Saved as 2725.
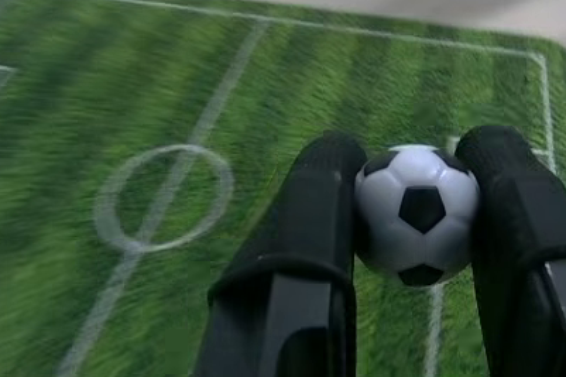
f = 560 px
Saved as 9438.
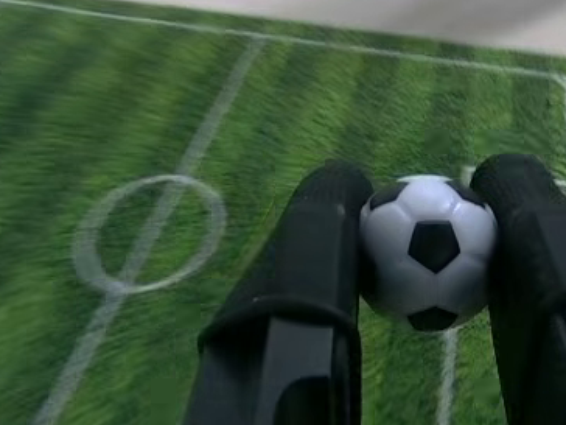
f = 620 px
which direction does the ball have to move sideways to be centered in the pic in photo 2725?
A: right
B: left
B
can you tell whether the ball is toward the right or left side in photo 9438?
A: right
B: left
A
